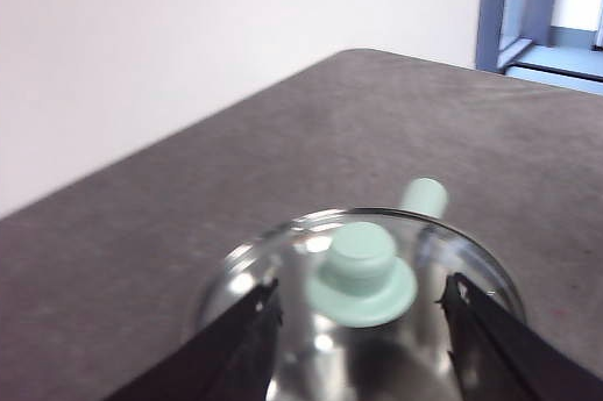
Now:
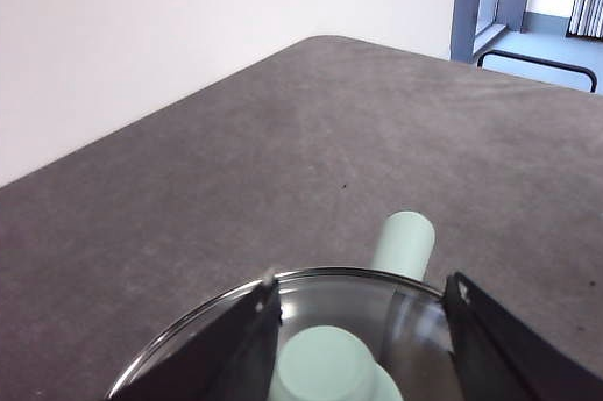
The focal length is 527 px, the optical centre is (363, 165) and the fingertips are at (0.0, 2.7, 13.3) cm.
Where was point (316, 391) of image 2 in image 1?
[355, 252]
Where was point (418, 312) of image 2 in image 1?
[437, 243]
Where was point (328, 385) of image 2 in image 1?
[363, 250]
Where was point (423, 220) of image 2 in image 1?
[439, 186]
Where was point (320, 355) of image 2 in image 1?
[359, 235]
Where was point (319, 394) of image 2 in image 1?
[357, 253]
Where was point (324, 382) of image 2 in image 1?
[360, 248]
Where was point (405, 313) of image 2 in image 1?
[427, 241]
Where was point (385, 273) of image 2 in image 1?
[406, 213]
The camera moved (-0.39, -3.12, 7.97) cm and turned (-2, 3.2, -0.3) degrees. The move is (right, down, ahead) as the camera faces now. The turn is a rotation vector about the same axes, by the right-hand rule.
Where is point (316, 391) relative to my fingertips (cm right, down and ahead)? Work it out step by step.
In image 1: (355, 252)
Lens distortion: small
Without the rotation = (355, 252) rotated by (2, -3.2, 0.3) degrees = (325, 233)
Parallax in y = 233 - 391 = -158 px
Pixels from centre = 233 - 165 = 68 px
Depth = (focal length * move down - pixels from centre * move ahead) / parallax = (527 * (-3.12) - 68 * 7.97) / (-158) = (-1644.24 - 541.96) / (-158) = -2186.2 / (-158) = 13.8 cm
Right of the camera = (x - centre x) * depth / focal length = (316 - 363) * 13.8 / 527 = -1.2 cm
Down from the camera = (y - centre y) * depth / focal length = (391 - 165) * 13.8 / 527 = 5.9 cm
From the fingertips = (right, down, depth) - fingertips = (-1.2, 5.9, 13.8) - (0.0, 2.7, 13.3) = (-1.2, 3.2, 0.5) cm
Would the fingertips close on that exact spot? no
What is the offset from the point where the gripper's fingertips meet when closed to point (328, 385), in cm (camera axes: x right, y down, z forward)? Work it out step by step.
In image 1: (363, 250)
Lens distortion: small
Without the rotation = (363, 250) rotated by (2, -3.2, 0.3) degrees = (333, 231)
Parallax in y = 231 - 385 = -154 px
Pixels from centre = 231 - 165 = 66 px
Depth = (focal length * move down - pixels from centre * move ahead) / parallax = (527 * (-3.12) - 66 * 7.97) / (-154) = (-1644.24 - 526.02) / (-154) = -2170.26 / (-154) = 14.1 cm
Right of the camera = (x - centre x) * depth / focal length = (328 - 363) * 14.1 / 527 = -0.9 cm
Down from the camera = (y - centre y) * depth / focal length = (385 - 165) * 14.1 / 527 = 5.9 cm
From the fingertips = (right, down, depth) - fingertips = (-0.9, 5.9, 14.1) - (0.0, 2.7, 13.3) = (-0.9, 3.2, 0.8) cm
Would the fingertips close on that exact spot? no
